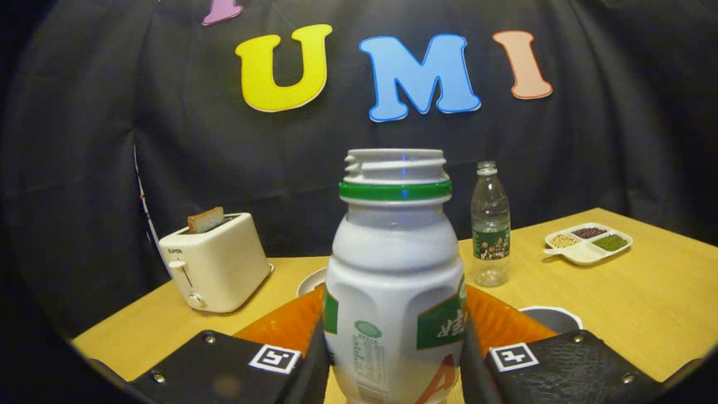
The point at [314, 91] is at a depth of 695 millimeters.
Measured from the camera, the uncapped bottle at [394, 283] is 82 millimeters away.
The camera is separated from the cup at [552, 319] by 165 millimeters.
